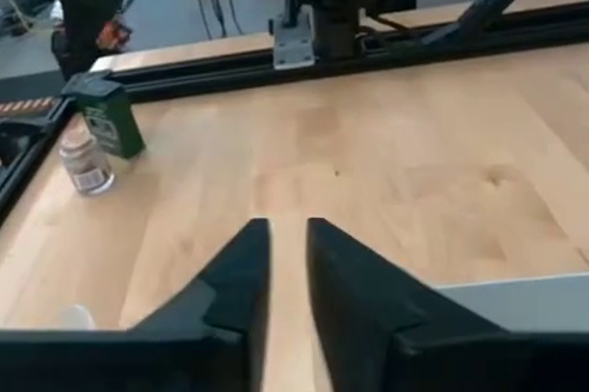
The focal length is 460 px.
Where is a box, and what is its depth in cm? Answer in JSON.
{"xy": [111, 120], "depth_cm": 47.4}
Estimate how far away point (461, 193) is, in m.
0.375
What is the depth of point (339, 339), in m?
0.080
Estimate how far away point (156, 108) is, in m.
0.585
